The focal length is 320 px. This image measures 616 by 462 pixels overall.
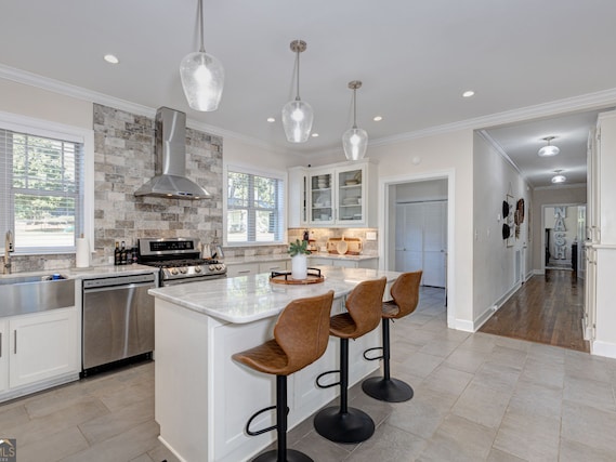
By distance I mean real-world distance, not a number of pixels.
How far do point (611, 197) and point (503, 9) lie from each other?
8.70 feet

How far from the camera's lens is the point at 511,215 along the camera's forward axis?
6.68 meters

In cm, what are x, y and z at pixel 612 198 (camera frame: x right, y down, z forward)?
(323, -35, 358)

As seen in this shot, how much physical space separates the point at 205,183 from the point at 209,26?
2429 millimetres

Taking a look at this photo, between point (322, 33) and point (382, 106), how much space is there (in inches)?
64.2

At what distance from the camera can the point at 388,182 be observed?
16.7 feet

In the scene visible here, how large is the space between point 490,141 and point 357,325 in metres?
4.32

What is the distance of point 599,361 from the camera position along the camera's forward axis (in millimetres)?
3416

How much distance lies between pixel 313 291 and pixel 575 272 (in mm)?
11174

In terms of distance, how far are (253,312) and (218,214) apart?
330 cm

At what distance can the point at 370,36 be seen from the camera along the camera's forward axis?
2421 millimetres

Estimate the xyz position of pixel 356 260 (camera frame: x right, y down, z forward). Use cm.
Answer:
(73, 44, 491)

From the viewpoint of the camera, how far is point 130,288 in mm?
3079

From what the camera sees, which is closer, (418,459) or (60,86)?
(418,459)

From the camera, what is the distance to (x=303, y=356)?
64.1 inches

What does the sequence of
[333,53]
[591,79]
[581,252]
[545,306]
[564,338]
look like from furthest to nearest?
[581,252] > [545,306] > [564,338] > [591,79] > [333,53]

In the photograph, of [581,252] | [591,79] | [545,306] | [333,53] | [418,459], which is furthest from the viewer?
[581,252]

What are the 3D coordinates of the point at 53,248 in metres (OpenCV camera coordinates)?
(-2.57, 0.17, 3.13)

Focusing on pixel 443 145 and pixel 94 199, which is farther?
pixel 443 145

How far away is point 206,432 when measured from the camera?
165 cm

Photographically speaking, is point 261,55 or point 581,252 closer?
point 261,55

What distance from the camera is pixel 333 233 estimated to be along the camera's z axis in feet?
19.3

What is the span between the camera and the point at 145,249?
372 centimetres
